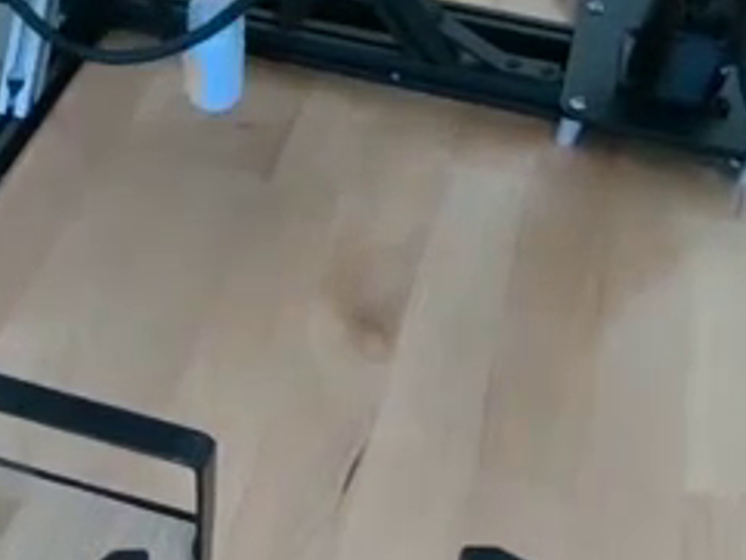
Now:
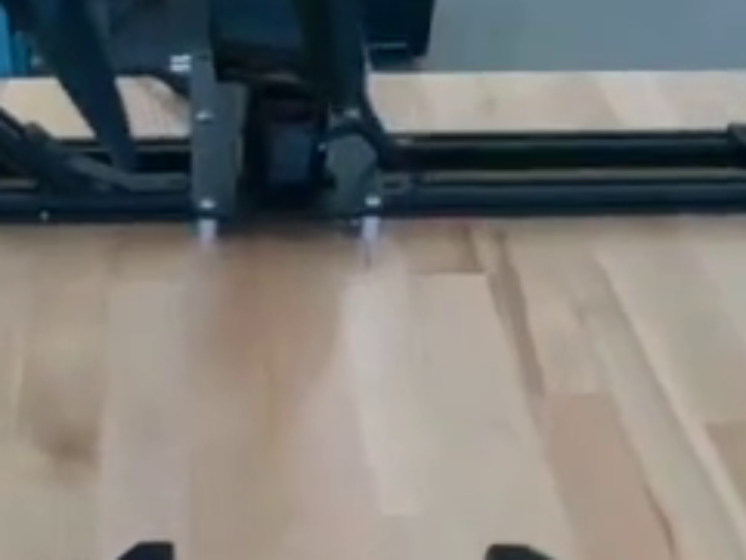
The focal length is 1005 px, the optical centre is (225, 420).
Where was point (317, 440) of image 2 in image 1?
[635, 388]
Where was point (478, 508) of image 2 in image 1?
out of view
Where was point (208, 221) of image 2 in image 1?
[572, 122]
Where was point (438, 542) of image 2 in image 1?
[743, 536]
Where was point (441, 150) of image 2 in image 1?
out of view
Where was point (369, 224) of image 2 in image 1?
out of view
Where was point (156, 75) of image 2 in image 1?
out of view
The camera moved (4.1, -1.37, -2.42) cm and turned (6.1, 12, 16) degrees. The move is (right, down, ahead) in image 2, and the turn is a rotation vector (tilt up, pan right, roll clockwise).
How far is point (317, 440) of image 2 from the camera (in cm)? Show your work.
Match in image 1: (635, 388)
Lens distortion: small
Corrected for the turn = (635, 388) rotated by (-6.1, -12, -16) degrees = (399, 416)
Disparity in x = 399 - 317 = 82 px
Pixels from centre = 399 - 225 = 174 px
Depth = (focal length * move right - pixels from centre * move ahead) / disparity = (1005 * 4.1 - 174 * (-2.42)) / 82 = (4120.5 - (-421.08)) / 82 = 4541.58 / 82 = 55.4 cm
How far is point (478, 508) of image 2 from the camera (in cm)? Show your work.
Match in image 1: out of view, so can't triangulate
Estimated depth: about 51.3 cm
